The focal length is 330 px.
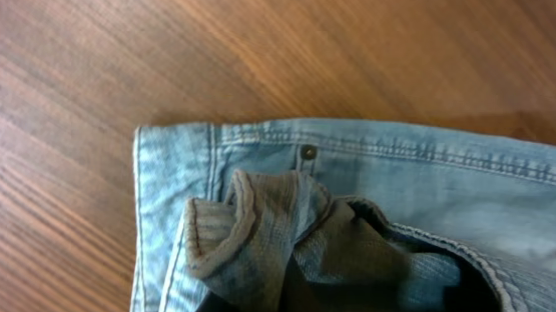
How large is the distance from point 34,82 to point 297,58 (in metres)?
0.140

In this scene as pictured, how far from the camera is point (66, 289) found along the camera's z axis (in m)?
0.195

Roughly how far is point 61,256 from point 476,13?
288 mm

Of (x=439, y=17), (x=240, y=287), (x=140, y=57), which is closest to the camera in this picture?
(x=240, y=287)

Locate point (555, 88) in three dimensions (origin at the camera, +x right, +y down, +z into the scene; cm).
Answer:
(18.4, -4.5, 22.0)

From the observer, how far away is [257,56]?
0.590 feet

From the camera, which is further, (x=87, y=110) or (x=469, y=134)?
(x=469, y=134)

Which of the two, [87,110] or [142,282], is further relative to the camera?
[142,282]

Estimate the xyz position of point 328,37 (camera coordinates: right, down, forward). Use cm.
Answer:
(2.8, -6.8, 18.4)

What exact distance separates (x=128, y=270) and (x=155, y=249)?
0.093 feet

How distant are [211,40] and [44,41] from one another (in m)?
0.085

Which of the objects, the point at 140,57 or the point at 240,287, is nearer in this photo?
the point at 240,287

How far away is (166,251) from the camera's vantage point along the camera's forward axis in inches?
7.42

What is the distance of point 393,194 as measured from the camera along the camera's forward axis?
0.206 meters

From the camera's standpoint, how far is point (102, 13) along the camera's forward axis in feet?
0.524

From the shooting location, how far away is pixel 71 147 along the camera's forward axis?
174mm

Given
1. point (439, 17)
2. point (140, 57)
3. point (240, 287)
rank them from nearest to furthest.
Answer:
point (240, 287)
point (140, 57)
point (439, 17)

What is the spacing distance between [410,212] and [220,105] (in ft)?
0.443

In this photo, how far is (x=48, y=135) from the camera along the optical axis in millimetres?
170

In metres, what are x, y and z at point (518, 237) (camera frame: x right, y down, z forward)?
(0.162, 0.055, 0.225)

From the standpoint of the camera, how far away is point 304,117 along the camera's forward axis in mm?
193

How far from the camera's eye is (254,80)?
0.183 meters

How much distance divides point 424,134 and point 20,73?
0.227m
